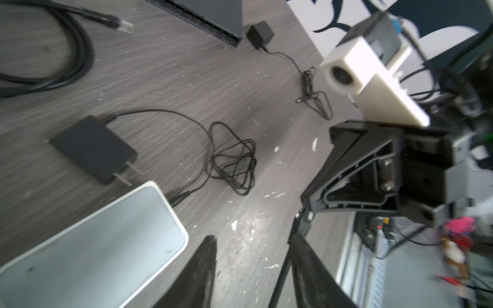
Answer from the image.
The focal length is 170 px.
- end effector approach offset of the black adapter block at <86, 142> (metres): 0.071
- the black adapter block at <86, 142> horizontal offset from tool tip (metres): 0.138 left
